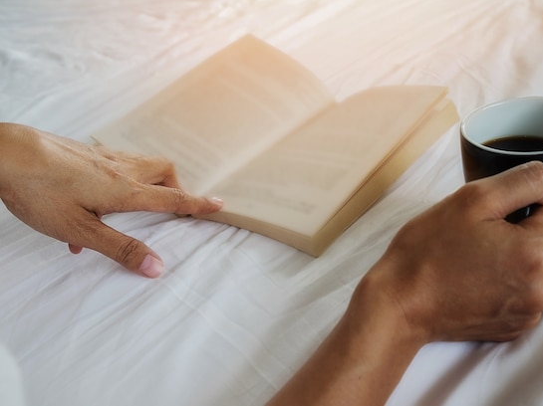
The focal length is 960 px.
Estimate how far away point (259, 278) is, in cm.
57.2
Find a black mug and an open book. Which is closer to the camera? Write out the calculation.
Black mug: pixel (540, 142), depth ≈ 52.8 cm
Open book: pixel (282, 140), depth ≈ 68.1 cm
Compare the depths: 52.8 < 68.1
Closer to the camera: black mug
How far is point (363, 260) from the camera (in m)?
0.567
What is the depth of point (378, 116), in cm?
64.7
